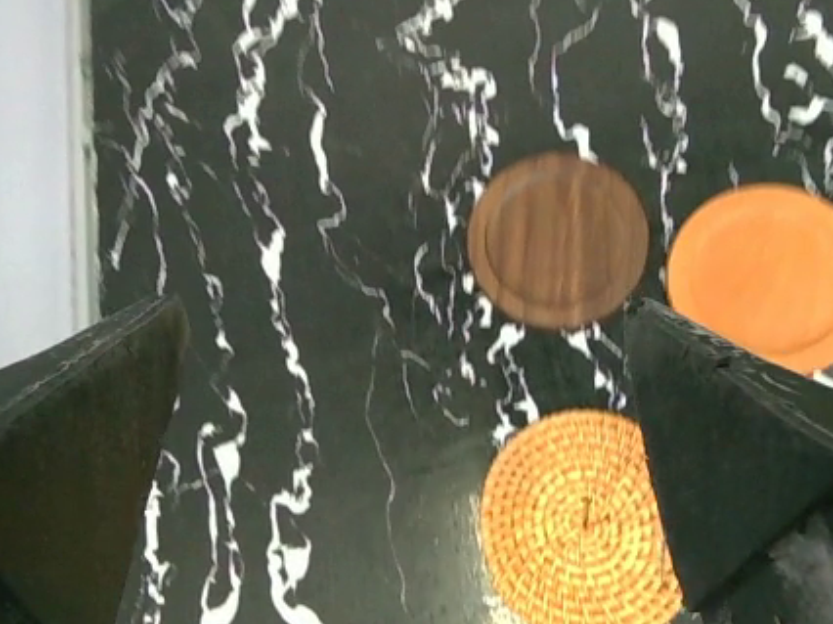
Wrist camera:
Compared with the orange-brown coaster at (775, 276), which side is the woven orange coaster at (585, 525) on in the image, left or right?
Options: right | left
-> left
which way should the dark brown coaster at (558, 237) move sideways to be horizontally centered in the image? one word please.
Options: right | left
-> left
Using the woven orange coaster at (585, 525) as the anchor, which vertical direction in the image is the orange-brown coaster at (775, 276)? Answer up or down.
Options: down | up
-> up
Compared with the woven orange coaster at (585, 525), is the dark brown coaster at (558, 237) down or up in the picture?
Options: down | up
-> up
